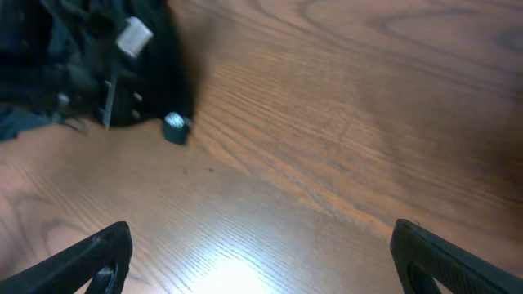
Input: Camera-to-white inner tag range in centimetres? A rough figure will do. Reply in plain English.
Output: Looking through the camera, the white inner tag is about 30 cm away.
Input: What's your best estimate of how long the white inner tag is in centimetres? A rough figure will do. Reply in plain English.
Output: The actual length of the white inner tag is close to 4 cm.
